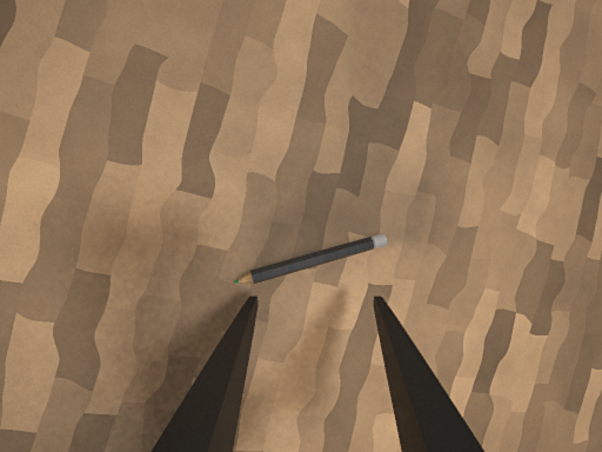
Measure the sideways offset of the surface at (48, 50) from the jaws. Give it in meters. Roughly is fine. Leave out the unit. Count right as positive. -0.14
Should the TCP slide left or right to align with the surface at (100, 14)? left
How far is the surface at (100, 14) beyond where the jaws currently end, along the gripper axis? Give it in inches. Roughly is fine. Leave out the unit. 2
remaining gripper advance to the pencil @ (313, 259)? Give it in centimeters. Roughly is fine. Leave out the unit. 3
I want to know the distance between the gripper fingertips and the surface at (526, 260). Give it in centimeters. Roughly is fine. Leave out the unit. 18
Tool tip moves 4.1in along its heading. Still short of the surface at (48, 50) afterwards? no
